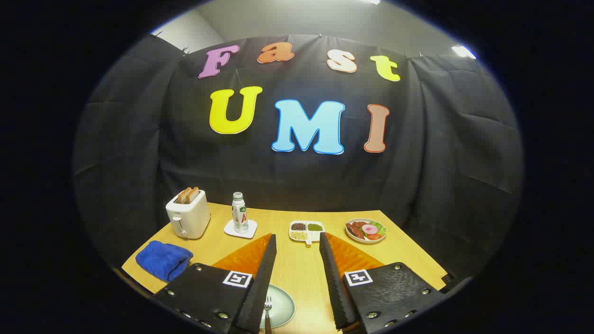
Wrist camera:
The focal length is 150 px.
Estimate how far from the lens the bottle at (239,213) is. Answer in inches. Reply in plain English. In camera coordinates, the bottle at (239,213) has a depth of 19.3 inches.
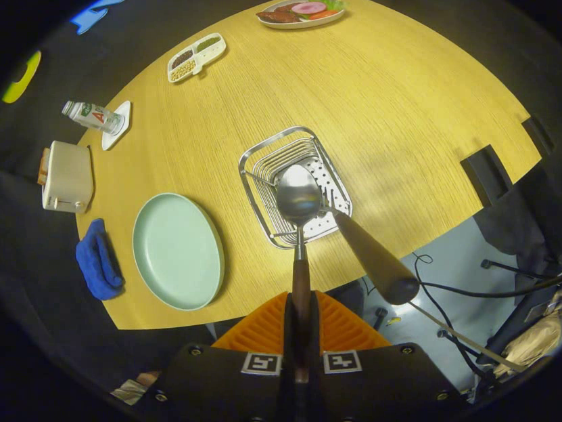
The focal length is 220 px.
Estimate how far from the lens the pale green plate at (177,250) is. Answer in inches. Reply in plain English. In camera coordinates, the pale green plate at (177,250) has a depth of 12.8 inches.
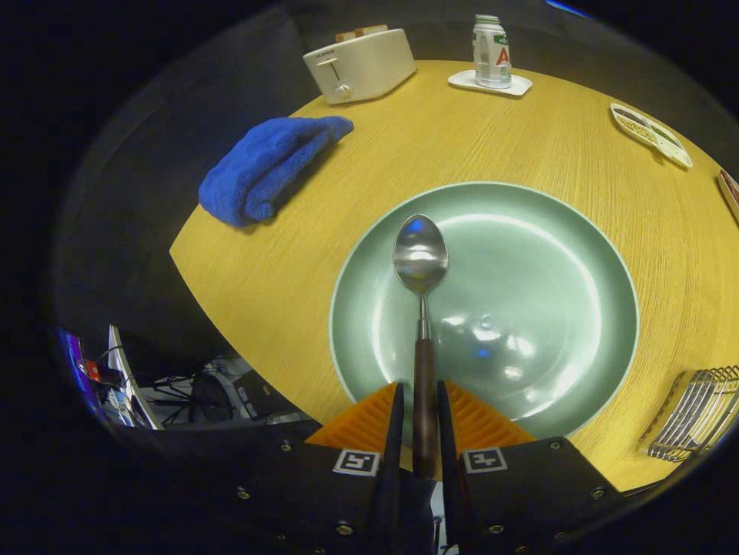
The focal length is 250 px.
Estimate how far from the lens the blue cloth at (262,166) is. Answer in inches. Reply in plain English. In camera coordinates, the blue cloth at (262,166) has a depth of 7.9 inches.
